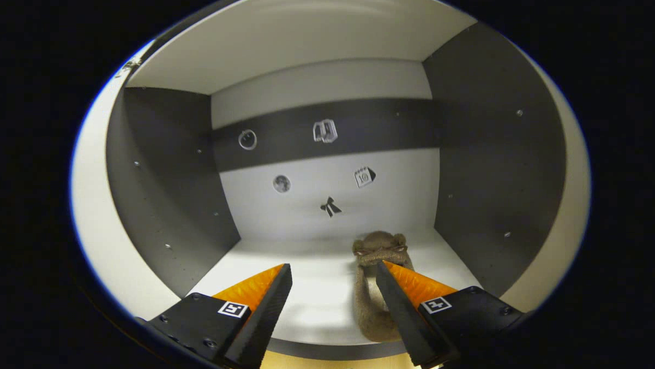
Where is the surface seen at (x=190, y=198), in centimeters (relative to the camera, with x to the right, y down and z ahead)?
(-26.9, 2.9, 26.1)

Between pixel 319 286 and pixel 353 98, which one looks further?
pixel 353 98

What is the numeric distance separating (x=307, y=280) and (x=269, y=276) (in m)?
0.176

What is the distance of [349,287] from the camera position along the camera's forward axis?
227 millimetres

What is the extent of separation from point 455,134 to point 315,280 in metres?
0.372

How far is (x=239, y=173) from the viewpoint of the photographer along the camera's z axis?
1.196 feet

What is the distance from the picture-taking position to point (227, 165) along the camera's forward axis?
1.184 ft

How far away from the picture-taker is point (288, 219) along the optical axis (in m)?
0.385

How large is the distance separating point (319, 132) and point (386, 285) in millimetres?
305

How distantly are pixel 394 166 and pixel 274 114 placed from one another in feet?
0.894

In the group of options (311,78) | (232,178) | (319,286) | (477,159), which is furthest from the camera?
(232,178)

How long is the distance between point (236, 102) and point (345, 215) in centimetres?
38.3

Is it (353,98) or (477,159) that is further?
(353,98)

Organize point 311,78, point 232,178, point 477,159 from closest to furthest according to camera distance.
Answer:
point 477,159, point 311,78, point 232,178

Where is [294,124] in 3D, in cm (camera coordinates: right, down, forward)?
(-6.7, -13.6, 32.6)

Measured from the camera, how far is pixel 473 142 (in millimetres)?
181

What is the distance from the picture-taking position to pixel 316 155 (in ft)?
1.115

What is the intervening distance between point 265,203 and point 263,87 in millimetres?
299

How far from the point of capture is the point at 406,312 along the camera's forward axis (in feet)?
0.201

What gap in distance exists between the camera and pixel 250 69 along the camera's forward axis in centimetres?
25.7

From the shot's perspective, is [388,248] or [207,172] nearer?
[388,248]

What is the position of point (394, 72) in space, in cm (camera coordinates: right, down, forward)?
(13.6, -26.5, 27.2)

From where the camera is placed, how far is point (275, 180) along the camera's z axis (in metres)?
0.362
